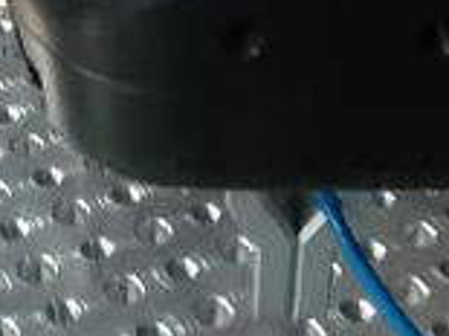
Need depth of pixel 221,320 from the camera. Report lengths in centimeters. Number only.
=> 18.4
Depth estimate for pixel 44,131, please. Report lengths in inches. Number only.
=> 9.0
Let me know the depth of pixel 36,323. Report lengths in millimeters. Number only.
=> 180
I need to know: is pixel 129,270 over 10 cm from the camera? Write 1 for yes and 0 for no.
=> 1
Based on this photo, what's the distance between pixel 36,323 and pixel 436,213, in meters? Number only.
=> 0.100
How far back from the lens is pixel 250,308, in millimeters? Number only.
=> 187
